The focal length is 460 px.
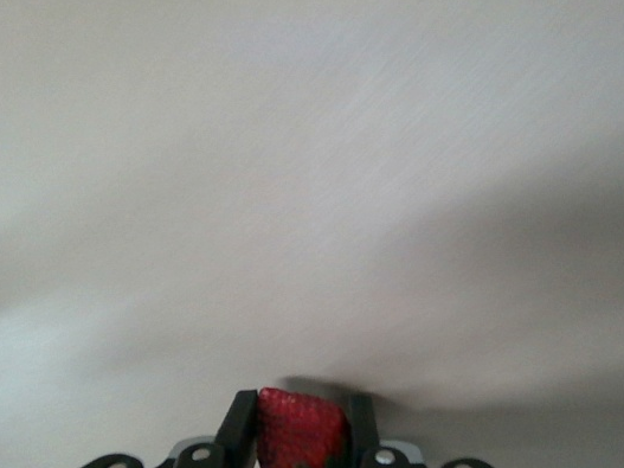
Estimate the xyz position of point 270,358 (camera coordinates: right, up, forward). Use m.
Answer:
(-0.015, -0.045, 0.165)

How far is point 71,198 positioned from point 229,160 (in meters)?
0.08

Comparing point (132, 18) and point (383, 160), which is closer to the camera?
point (383, 160)

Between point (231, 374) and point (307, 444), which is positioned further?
point (231, 374)

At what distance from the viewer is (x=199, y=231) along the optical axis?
0.17m

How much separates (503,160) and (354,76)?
0.05 meters

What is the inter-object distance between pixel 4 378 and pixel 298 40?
0.23 metres

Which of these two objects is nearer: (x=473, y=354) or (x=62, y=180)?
(x=473, y=354)

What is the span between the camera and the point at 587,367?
119mm

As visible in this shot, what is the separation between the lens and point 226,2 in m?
0.15

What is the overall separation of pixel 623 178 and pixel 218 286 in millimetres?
132

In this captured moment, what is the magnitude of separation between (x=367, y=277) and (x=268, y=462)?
0.205ft

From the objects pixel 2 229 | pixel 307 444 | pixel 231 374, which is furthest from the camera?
pixel 2 229

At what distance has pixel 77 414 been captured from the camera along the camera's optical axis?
217 millimetres

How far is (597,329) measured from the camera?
11.8 centimetres

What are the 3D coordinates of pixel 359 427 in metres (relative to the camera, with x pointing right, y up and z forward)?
(0.014, -0.057, 0.131)

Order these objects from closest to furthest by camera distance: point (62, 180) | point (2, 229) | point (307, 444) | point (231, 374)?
point (307, 444) → point (231, 374) → point (62, 180) → point (2, 229)

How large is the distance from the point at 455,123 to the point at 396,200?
0.091ft

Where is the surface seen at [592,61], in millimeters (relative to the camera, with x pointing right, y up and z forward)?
(70, 43, 112)

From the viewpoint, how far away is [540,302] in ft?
0.40

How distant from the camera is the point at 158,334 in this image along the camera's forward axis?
0.19m

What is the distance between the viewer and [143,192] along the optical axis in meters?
0.18

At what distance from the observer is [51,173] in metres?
0.20
